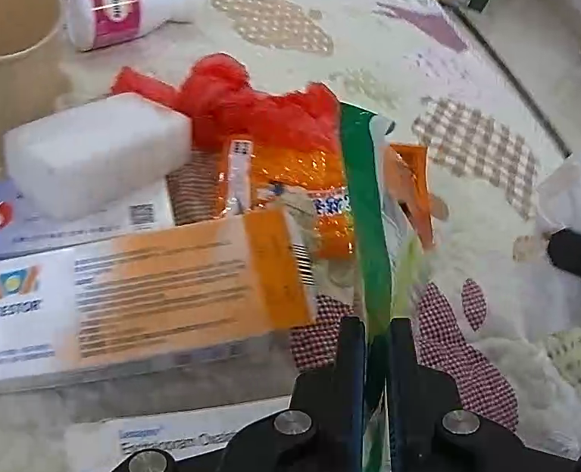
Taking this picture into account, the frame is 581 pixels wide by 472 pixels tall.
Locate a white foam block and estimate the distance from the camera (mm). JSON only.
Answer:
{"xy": [98, 151], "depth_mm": 201}

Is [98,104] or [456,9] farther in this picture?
[456,9]

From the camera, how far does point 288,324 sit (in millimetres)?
189

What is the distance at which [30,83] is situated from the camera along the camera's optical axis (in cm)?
20.3

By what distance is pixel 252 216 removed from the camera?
0.686 feet

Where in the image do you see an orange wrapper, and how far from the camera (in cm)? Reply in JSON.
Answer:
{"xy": [302, 189], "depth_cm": 26.8}

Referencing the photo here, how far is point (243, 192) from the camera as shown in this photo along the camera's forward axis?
0.249 metres

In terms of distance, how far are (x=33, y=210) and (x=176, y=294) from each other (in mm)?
94

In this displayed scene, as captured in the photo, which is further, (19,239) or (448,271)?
(448,271)

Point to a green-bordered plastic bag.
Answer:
[370,212]

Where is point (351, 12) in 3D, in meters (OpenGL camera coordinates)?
(0.059, 0.242, -0.463)

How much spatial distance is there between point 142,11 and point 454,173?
10.70 inches

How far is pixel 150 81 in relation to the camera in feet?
0.872

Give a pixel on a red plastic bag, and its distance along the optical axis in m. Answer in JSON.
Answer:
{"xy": [234, 98], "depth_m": 0.245}

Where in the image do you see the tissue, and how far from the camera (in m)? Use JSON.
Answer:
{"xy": [575, 189], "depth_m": 0.184}

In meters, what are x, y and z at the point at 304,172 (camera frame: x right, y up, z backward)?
(0.008, 0.037, -0.269)

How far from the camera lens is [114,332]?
6.87 inches

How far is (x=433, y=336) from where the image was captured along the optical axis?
0.828 ft

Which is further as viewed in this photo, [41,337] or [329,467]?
[41,337]

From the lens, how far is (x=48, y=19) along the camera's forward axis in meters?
0.214

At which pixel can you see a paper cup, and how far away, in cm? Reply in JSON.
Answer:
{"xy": [3, 45], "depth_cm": 22.4}

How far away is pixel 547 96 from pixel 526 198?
5.738 ft
